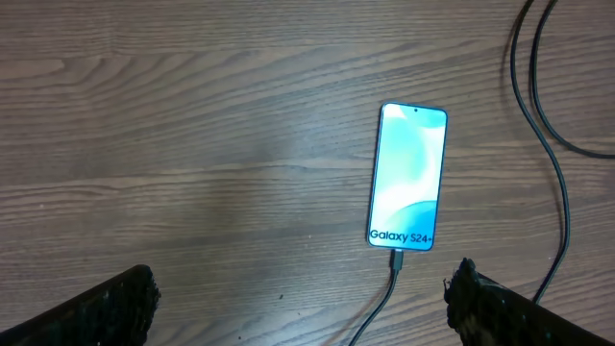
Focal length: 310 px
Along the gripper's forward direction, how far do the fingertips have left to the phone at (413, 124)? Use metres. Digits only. 0.258
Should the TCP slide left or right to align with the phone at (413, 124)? right
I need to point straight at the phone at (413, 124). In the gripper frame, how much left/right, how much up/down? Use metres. 0.115 to the right, 0.029 down
